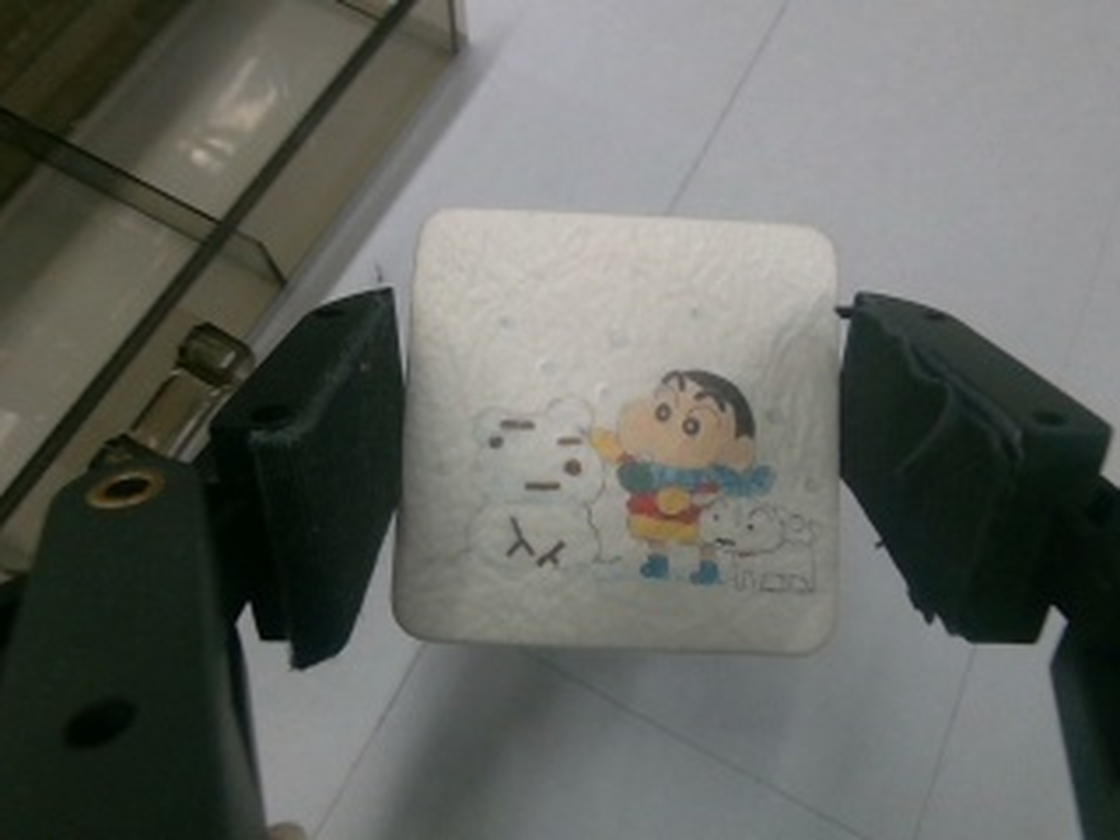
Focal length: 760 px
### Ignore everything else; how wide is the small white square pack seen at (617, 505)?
2.0 in.

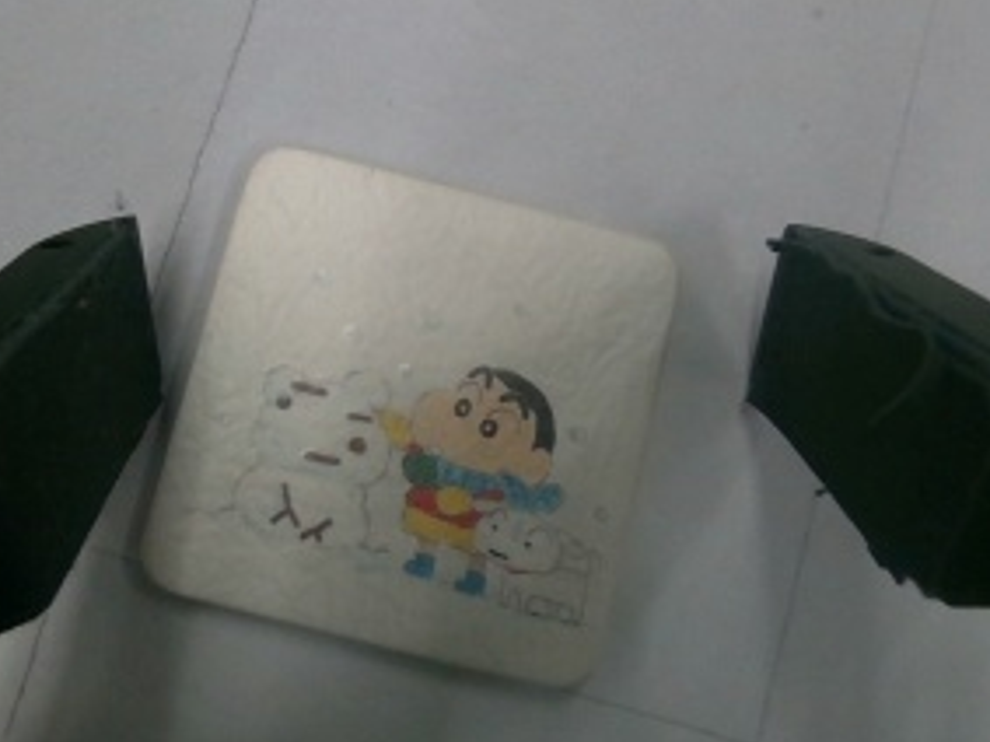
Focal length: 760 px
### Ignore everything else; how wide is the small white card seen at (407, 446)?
2.3 in.

